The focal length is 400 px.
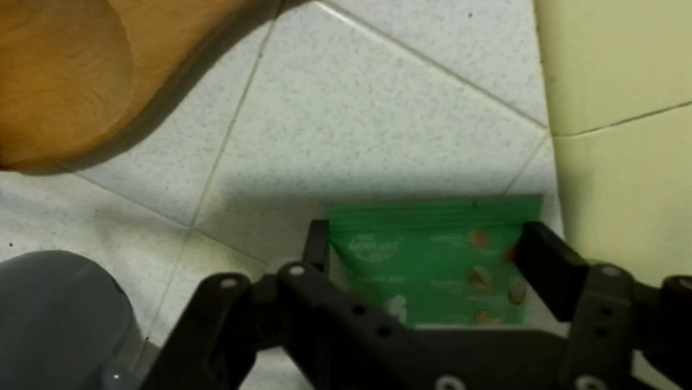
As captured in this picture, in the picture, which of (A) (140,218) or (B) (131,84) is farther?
(A) (140,218)

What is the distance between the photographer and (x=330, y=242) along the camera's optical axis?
0.16 m

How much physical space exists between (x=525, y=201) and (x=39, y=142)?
7.19 inches

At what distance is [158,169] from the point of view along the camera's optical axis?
0.16 metres

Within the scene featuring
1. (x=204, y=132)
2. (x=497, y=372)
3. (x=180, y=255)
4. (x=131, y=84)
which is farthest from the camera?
(x=180, y=255)

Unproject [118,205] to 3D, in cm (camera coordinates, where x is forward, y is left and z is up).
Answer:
(17.0, 9.8, -0.4)

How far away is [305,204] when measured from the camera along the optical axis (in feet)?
0.54

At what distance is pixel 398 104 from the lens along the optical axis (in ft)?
0.48

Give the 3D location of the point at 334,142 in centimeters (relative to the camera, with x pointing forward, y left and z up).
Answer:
(15.3, 0.6, 2.1)

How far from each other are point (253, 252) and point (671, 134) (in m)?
0.17

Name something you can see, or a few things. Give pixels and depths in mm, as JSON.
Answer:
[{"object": "packet", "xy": [426, 265], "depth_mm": 155}]

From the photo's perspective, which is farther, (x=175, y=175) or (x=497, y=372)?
(x=175, y=175)

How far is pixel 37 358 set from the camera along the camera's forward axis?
140 mm

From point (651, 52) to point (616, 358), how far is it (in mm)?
107

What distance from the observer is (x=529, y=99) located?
14.2 centimetres

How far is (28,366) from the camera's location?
0.14 meters

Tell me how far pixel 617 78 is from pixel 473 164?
54 mm

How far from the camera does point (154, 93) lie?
5.32 inches
